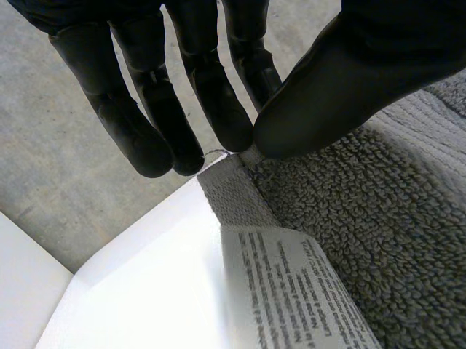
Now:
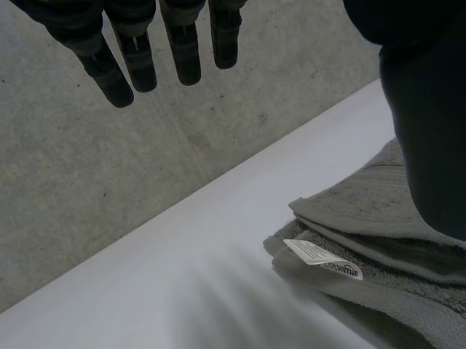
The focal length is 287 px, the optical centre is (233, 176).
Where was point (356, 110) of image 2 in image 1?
out of view
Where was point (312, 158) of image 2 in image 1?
out of view
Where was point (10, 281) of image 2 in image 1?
[110, 212]
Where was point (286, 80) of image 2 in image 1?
out of view
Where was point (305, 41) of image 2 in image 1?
out of view
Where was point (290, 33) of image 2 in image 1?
out of view
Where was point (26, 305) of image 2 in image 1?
[130, 234]
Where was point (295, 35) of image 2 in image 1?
out of view
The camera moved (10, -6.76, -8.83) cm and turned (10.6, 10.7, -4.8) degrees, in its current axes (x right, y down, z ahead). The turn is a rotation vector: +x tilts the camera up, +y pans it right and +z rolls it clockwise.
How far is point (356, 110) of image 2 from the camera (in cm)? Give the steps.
Same point in image 1: out of view, so can't triangulate
Estimated depth ≈ 66.8 cm
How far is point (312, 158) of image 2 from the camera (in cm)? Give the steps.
Same point in image 1: out of view, so can't triangulate
Estimated depth ≈ 50.1 cm
